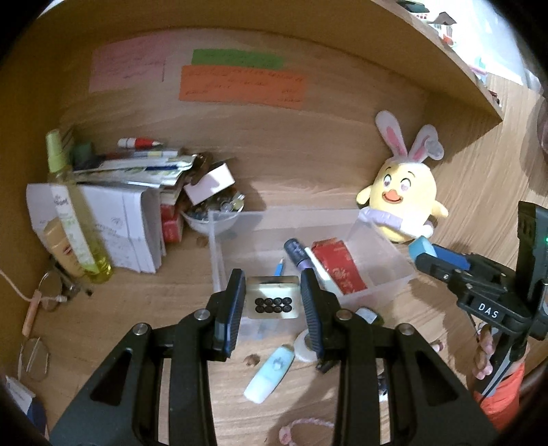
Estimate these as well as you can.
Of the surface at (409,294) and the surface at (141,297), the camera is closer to the surface at (141,297).
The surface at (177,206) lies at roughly 301 mm from the camera.
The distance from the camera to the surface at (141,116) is 268 mm.
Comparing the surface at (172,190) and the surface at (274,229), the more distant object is the surface at (274,229).
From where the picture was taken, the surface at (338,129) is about 373 mm away.
